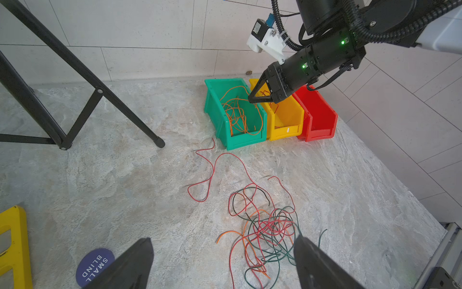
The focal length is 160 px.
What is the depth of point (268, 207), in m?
0.360
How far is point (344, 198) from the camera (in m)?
0.432
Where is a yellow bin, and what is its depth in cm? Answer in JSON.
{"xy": [284, 112], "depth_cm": 50.9}
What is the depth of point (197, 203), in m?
0.325
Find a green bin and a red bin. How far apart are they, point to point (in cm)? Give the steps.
Green bin: at (219, 86), depth: about 44.0 cm
Red bin: at (320, 117), depth: about 53.0 cm
Offset across the image: about 33.6 cm
Depth offset = 53.0 - 44.0 = 9.0 cm
Total distance = sqrt(offset across the image^2 + depth offset^2) = sqrt(33.6^2 + 9.0^2) = 34.8 cm
